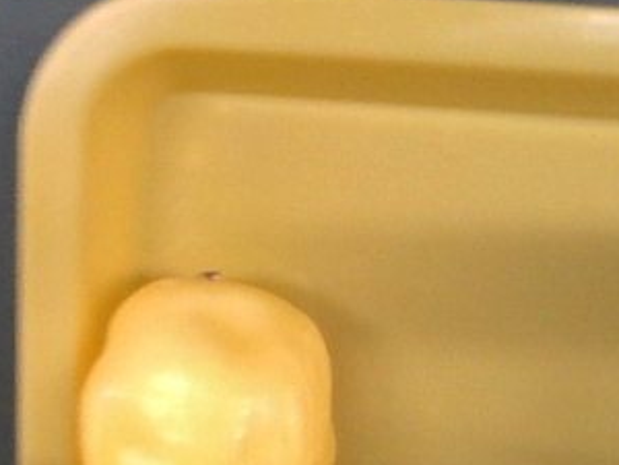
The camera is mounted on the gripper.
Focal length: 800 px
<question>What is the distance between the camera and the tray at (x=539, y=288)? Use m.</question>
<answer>0.220 m</answer>
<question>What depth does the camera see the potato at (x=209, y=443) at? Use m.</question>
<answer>0.177 m</answer>
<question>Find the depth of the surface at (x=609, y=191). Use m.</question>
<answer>0.217 m</answer>
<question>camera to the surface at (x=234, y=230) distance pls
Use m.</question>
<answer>0.211 m</answer>
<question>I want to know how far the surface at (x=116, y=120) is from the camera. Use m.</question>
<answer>0.189 m</answer>
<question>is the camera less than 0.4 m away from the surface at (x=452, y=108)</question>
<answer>yes</answer>
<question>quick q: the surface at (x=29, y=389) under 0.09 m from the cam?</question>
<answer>no</answer>
